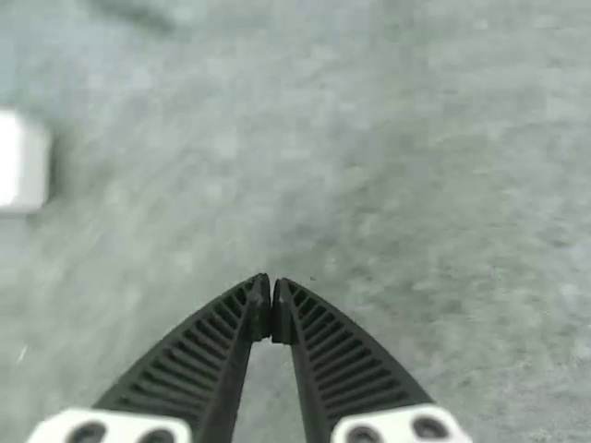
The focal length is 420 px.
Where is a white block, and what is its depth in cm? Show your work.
Pixel: (25, 140)
Edges: (25, 117), (25, 212)
Apparent span = 212 - 117 = 95 px
Real span ≈ 3.2 cm
Distance from the camera = focal length × real span / apparent span = 420 × 3.2 / 95 = 14.1 cm
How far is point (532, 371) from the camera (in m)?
0.169
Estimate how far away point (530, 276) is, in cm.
17.1
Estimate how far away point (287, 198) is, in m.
0.159
